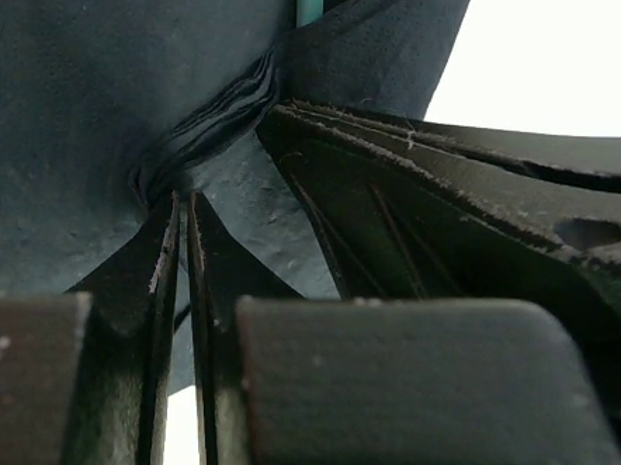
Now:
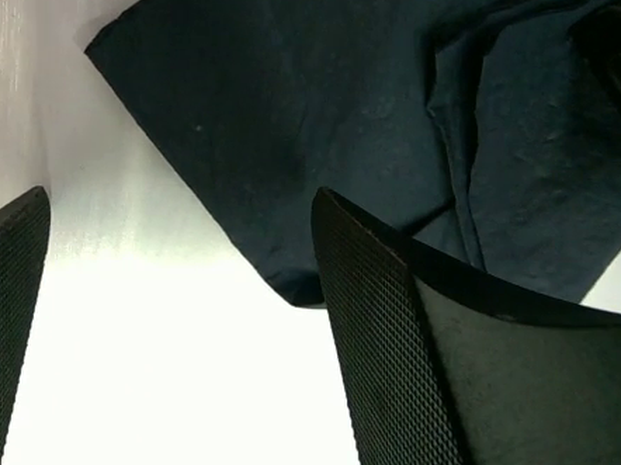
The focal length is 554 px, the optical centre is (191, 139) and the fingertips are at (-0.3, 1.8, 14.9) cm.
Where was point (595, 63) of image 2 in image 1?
[276, 162]
